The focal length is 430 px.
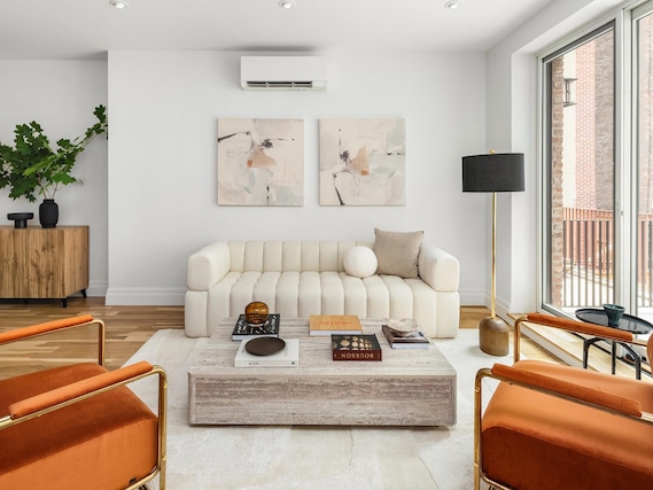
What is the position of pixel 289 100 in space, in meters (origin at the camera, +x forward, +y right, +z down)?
(4.50, -0.39, -1.52)

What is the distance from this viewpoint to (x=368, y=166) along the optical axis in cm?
452

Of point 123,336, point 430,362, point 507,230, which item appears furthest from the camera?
point 507,230

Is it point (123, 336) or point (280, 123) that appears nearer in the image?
point (123, 336)

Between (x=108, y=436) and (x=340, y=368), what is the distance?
1059mm

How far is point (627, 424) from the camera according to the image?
132 centimetres

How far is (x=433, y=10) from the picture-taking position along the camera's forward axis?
3597 mm

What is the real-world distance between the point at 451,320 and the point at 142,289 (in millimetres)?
3164

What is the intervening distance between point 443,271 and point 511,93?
1.90m

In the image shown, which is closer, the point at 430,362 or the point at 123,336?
the point at 430,362

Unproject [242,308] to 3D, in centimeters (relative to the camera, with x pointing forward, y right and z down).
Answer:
(335, -66, 50)

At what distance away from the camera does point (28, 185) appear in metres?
4.41

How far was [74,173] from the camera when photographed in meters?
4.77

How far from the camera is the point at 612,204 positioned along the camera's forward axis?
10.1ft

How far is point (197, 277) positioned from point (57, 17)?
259 centimetres

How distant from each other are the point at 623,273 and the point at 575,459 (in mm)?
2239

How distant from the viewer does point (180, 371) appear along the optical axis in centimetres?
276

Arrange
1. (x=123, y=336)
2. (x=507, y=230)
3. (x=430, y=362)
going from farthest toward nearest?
(x=507, y=230) > (x=123, y=336) > (x=430, y=362)

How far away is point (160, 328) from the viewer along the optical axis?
12.2 feet

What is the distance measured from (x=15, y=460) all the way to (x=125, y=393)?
418mm

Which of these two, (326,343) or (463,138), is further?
(463,138)

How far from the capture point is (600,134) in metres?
3.24

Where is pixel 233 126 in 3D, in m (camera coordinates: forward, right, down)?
(4.45, -0.97, -1.23)
